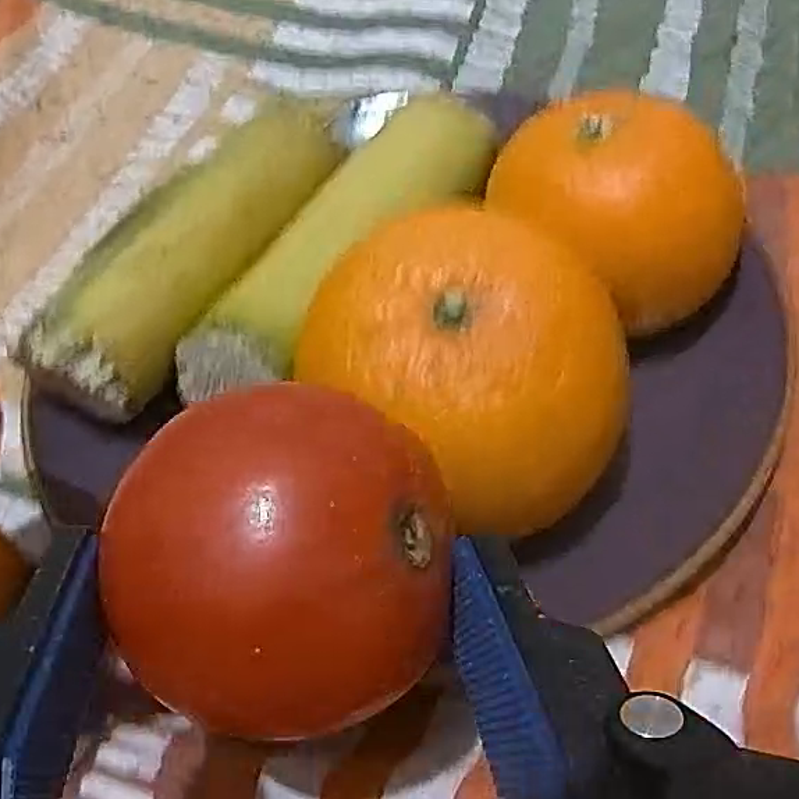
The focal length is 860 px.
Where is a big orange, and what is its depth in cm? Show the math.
Position in the image: (462, 322)
Opposite edges: (359, 245), (603, 470)
Size in the image = √((603 − 359)² + (470 − 245)²) = 332 px
True size ≈ 6.3 cm
Distance = focal length × true size / size in the image = 860 × 6.3 / 332 = 16.3 cm
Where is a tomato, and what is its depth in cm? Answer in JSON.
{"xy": [277, 542], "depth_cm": 9.8}
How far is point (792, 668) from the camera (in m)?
0.133
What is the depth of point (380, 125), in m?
0.259
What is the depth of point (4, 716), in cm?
7.5
